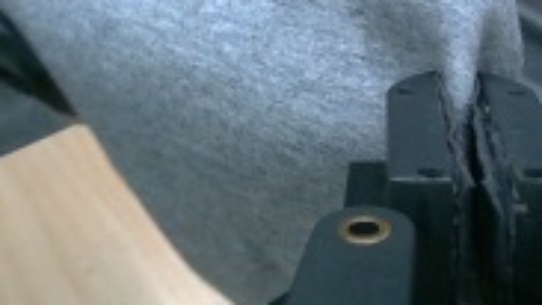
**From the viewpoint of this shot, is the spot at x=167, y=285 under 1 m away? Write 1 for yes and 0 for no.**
1

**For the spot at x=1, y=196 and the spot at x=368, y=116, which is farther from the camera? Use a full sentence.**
Between the spot at x=1, y=196 and the spot at x=368, y=116, the object deeper in the scene is the spot at x=1, y=196.

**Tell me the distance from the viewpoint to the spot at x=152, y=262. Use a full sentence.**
From the lens, the spot at x=152, y=262 is about 0.536 m away.

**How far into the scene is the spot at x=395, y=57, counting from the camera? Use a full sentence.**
The distance between the lens and the spot at x=395, y=57 is 0.114 m.

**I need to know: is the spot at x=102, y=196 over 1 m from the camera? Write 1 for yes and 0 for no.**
0

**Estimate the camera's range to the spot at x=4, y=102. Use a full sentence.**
The spot at x=4, y=102 appears at a camera distance of 1.601 m.

